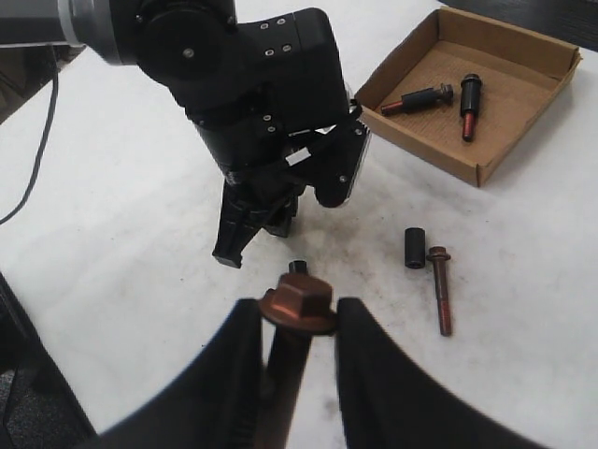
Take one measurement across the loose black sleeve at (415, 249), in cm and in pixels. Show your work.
Actual span ≈ 3.7 cm
Opposite edges: (415, 227), (415, 268)
Span in pixels = 268 - 227 = 41 px
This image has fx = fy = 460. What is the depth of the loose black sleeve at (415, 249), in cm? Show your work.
Distance = focal length * actual span / span in pixels = 460 * 3.7 / 41 = 41.5 cm
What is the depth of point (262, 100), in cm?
30.1
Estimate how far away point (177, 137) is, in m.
0.600
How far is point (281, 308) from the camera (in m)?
0.112
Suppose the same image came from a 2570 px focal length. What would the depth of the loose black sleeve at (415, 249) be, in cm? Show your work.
Distance = focal length * actual span / span in pixels = 2570 * 3.7 / 41 = 231.9 cm
